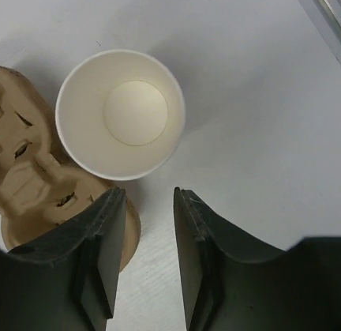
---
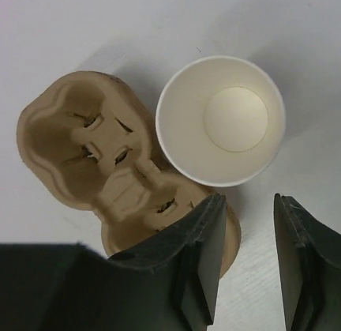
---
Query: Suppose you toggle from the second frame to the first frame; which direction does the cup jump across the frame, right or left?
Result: left
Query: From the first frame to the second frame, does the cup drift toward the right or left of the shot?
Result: right
